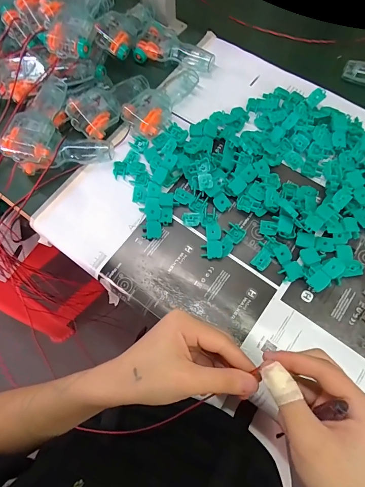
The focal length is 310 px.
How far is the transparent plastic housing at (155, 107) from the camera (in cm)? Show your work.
Opposite edges: (130, 126), (199, 77)
Actual size: about 12.0 cm
Apparent size = sqrt((199 - 130)^2 + (126 - 77)^2) = 85 px
Depth = focal length * actual size / apparent size = 310 * 12.0 / 85 = 43.8 cm
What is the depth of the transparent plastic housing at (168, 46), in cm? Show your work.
Opposite edges: (140, 34), (207, 72)
Actual size: about 11.8 cm
Apparent size = sqrt((207 - 140)^2 + (72 - 34)^2) = 77 px
Depth = focal length * actual size / apparent size = 310 * 11.8 / 77 = 47.5 cm
